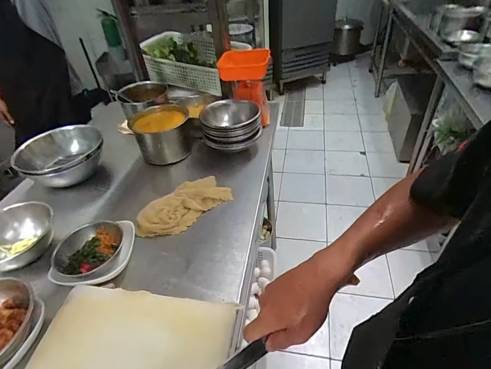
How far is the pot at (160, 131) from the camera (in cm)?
89.0
